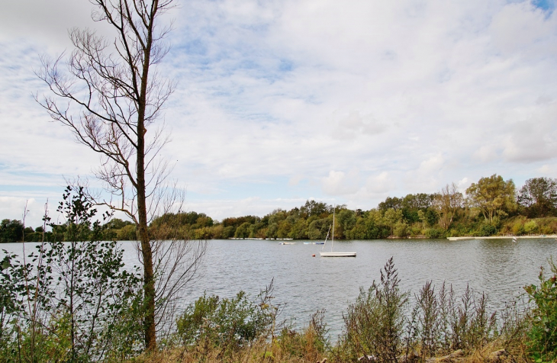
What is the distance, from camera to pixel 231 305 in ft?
25.5

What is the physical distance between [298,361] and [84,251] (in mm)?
3922

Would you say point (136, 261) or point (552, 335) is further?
point (136, 261)

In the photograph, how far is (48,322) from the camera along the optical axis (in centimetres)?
568

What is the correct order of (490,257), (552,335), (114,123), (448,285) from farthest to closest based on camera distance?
(490,257)
(448,285)
(114,123)
(552,335)

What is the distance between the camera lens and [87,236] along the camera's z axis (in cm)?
564

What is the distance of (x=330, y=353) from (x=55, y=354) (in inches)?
174

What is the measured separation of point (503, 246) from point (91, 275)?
190 feet

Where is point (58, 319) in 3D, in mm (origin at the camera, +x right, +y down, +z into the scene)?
(-3422, 2141, 5477)

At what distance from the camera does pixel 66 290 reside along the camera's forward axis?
5461 mm

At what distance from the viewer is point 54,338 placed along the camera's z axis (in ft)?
16.9

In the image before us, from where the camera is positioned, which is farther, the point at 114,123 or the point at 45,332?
the point at 114,123

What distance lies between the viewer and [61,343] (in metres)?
4.85

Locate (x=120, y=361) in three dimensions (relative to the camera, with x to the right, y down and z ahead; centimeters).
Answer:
(-230, 263, 515)

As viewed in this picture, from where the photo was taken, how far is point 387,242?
73938mm

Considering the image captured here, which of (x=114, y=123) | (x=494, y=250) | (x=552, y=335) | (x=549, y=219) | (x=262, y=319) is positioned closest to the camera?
(x=552, y=335)

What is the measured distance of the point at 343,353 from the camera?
18.6 feet

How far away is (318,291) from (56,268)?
17.9 meters

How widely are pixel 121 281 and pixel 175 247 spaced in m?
2.66

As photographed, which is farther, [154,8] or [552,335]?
[154,8]

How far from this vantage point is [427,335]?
216 inches

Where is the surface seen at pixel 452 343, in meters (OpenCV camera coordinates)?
(3.25, 3.02, 6.57)

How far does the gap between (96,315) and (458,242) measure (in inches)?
2781
